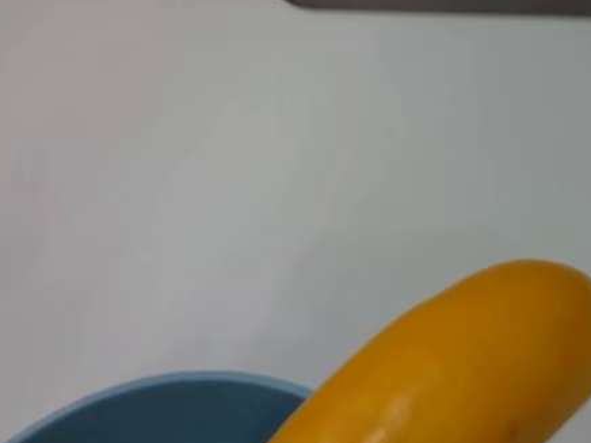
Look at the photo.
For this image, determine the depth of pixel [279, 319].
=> approx. 37.3 cm
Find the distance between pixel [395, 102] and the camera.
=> approx. 46.6 cm
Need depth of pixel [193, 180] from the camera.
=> approx. 46.3 cm
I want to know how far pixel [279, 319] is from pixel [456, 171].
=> approx. 11.9 cm
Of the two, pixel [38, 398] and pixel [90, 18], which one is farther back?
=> pixel [90, 18]
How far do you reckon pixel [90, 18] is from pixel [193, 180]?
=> approx. 24.2 cm
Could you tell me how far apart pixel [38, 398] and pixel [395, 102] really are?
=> approx. 24.6 cm
